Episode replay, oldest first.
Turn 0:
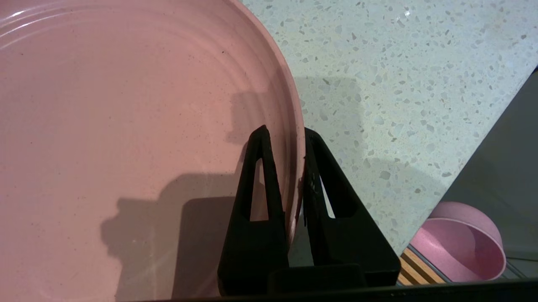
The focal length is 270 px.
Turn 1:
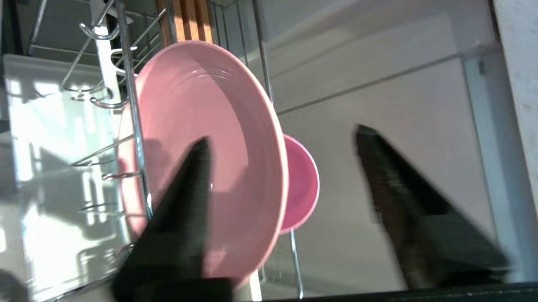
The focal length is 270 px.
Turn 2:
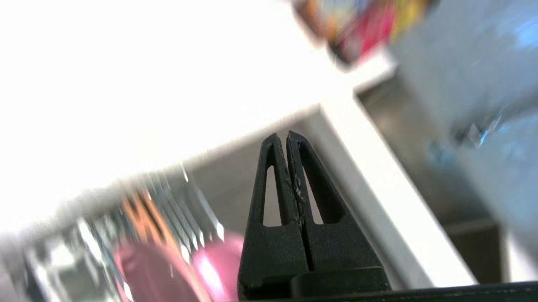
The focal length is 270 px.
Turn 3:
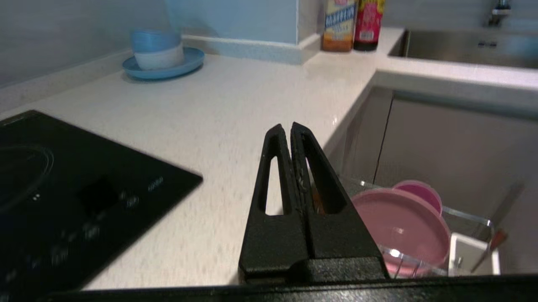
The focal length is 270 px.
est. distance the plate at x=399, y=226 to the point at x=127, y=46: 0.822 metres
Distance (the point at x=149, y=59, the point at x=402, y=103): 0.602 metres
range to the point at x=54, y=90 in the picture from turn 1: 0.446 metres
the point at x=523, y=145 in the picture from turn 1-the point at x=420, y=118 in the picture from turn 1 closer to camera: The point at x=523, y=145 in the picture from turn 1
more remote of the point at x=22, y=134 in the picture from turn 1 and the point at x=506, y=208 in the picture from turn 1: The point at x=22, y=134 in the picture from turn 1
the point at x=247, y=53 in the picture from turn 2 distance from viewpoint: 0.383 metres
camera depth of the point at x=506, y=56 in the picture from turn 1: 0.249 metres
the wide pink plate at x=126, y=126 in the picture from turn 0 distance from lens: 0.147 metres
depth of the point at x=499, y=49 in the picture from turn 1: 0.258 metres
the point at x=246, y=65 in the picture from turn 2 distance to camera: 0.377 metres
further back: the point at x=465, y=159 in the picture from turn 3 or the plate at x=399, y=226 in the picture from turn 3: The point at x=465, y=159 in the picture from turn 3
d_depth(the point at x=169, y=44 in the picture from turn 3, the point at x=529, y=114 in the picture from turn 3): 0.120 metres
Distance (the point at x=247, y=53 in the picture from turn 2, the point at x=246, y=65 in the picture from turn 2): 0.020 metres
